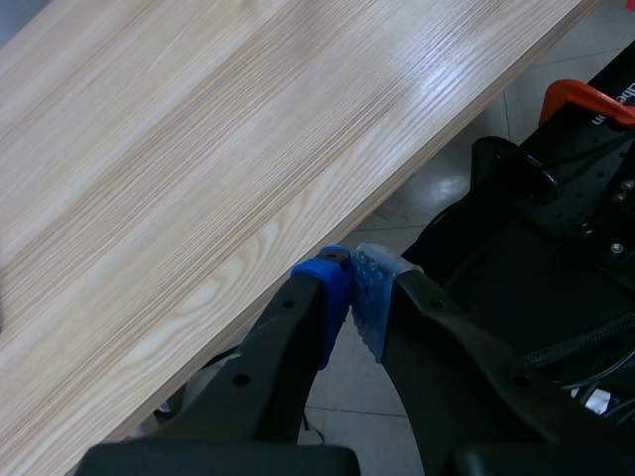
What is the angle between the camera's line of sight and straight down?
33°
